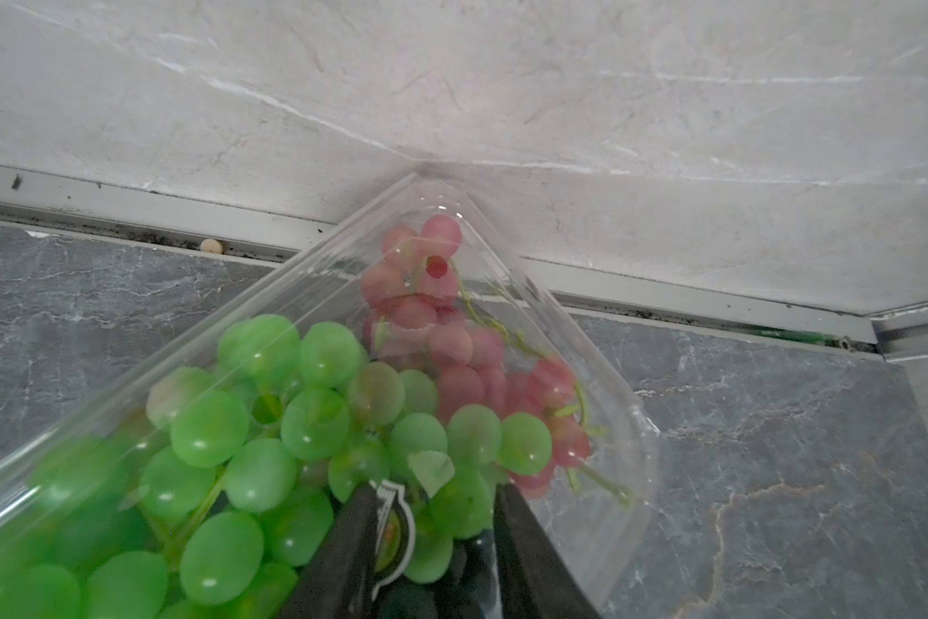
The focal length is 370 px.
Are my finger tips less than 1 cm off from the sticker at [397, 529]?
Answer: no
